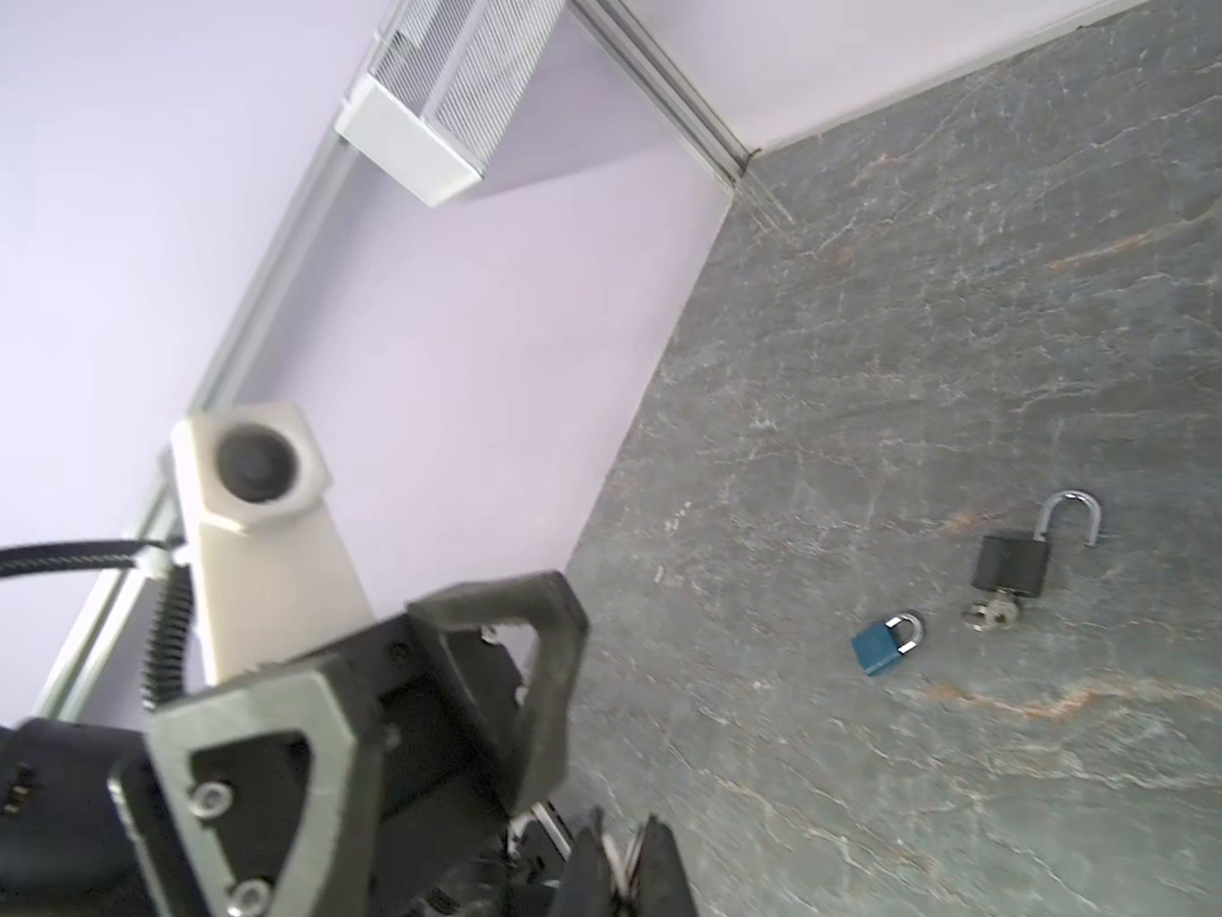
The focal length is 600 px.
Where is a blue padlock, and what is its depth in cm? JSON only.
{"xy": [879, 646], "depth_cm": 37.4}
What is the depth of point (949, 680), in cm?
34.4
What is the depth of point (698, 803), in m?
0.45
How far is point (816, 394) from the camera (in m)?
0.51
